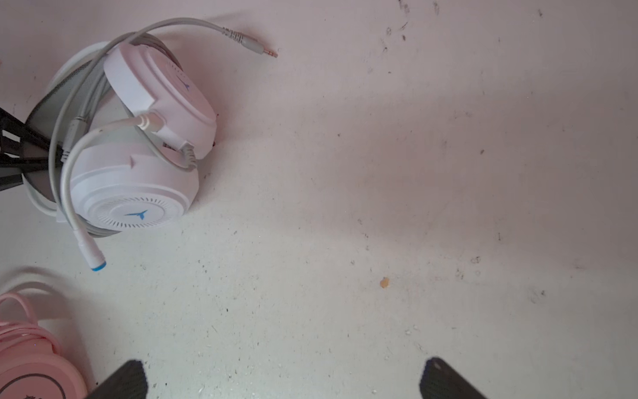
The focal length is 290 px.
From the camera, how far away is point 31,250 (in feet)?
0.974

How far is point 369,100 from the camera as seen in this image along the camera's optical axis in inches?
10.21

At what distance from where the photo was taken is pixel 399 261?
22.6cm

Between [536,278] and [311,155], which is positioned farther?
[311,155]

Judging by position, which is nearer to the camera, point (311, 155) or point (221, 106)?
point (311, 155)

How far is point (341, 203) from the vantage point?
0.244 metres

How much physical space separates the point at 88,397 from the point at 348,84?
0.260 metres

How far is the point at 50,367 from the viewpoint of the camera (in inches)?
8.87

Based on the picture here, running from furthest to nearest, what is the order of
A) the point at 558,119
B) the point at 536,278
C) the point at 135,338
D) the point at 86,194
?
the point at 135,338 > the point at 558,119 > the point at 536,278 > the point at 86,194

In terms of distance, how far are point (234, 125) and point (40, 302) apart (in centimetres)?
28.0

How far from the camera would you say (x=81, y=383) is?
0.239 m

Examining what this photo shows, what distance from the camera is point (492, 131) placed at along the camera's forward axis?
23.5 cm

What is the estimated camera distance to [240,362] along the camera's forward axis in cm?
23.0

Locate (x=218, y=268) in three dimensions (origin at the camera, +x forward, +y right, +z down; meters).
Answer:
(0.251, -0.092, 0.058)

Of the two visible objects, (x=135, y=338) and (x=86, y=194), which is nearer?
(x=86, y=194)

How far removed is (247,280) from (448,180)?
178 mm

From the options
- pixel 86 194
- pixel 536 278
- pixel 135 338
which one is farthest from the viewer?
pixel 135 338

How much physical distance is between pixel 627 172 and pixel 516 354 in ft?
0.431

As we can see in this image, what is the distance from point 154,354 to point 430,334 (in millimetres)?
234

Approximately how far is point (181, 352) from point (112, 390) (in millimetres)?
202

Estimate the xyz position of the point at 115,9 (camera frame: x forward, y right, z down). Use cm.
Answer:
(35.3, -26.5, -23.0)

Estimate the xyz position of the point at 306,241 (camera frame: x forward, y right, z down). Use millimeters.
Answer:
(242, -12, 33)

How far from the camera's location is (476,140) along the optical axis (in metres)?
0.236
